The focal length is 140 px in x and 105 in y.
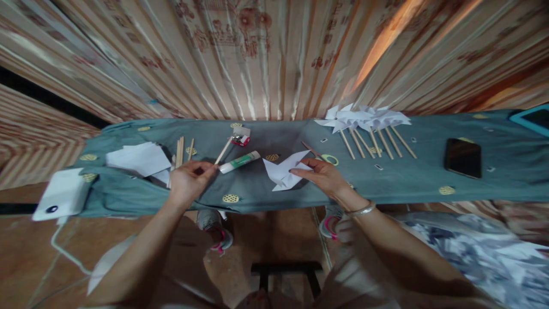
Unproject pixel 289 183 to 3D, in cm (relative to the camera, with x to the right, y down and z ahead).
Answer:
(4.1, 7.3, 29.2)

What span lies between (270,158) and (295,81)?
42.8 centimetres

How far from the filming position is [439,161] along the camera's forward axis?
1.300 feet

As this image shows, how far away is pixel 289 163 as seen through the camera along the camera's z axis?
28.3 cm

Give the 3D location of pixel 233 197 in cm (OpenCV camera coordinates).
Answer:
(-8.9, 13.0, 33.7)

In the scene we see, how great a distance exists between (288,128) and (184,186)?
1.167 ft

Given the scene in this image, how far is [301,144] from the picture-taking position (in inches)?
16.69

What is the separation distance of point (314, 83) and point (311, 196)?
565mm

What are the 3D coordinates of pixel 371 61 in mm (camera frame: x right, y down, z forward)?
(379, -475, 512)

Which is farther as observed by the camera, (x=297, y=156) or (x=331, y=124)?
(x=331, y=124)

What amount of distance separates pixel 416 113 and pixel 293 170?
95.9cm

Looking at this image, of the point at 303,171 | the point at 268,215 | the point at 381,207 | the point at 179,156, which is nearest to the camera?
the point at 303,171

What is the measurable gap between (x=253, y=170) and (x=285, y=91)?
0.455 m

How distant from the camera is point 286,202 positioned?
1.141ft

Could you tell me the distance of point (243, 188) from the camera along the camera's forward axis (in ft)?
1.153

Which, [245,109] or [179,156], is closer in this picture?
[179,156]

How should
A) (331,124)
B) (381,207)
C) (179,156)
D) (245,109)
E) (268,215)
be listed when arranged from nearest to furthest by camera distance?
(179,156)
(331,124)
(245,109)
(268,215)
(381,207)

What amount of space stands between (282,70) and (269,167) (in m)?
0.472

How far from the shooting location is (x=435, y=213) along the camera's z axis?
0.436 m

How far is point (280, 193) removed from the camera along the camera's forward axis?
0.348 meters

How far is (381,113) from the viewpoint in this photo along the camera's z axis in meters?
0.420

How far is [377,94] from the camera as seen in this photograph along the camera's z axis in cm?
64.4
